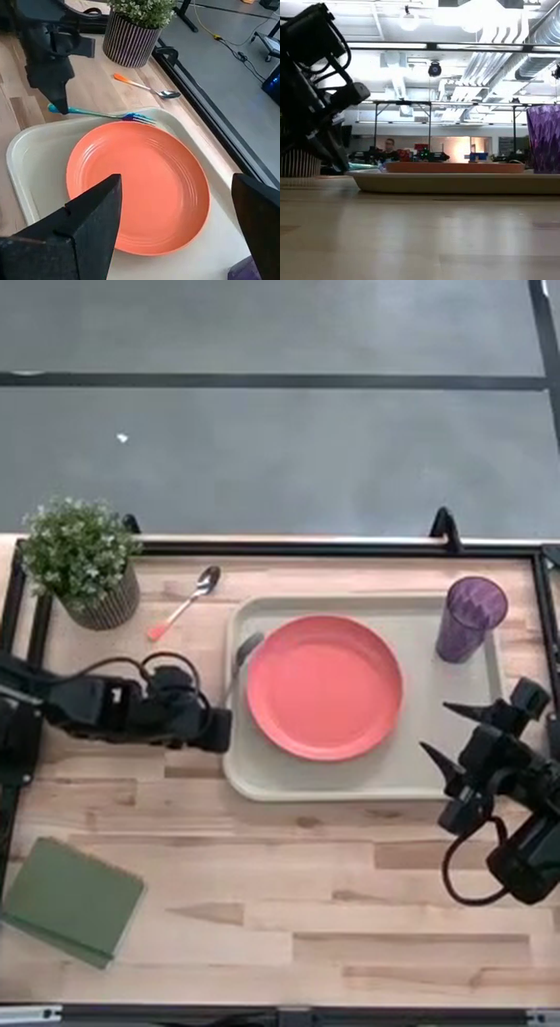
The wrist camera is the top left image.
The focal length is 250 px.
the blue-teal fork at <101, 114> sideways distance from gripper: Left: 12.3 centimeters
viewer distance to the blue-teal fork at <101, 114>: 52.4 centimeters
